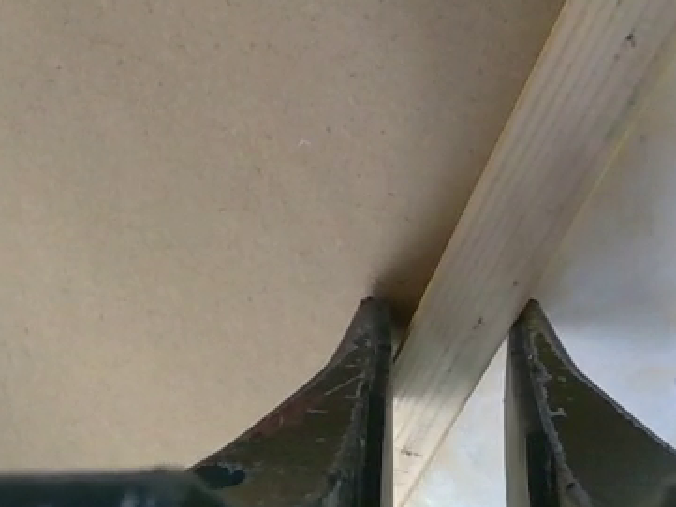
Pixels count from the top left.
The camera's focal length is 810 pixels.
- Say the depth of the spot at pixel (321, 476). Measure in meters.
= 0.076
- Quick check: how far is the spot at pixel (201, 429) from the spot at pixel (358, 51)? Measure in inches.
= 4.5
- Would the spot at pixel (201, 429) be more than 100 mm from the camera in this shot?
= Yep.
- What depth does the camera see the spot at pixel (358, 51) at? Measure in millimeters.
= 129
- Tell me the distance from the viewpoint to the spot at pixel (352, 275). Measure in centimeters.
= 15.8
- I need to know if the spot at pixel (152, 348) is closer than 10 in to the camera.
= Yep.
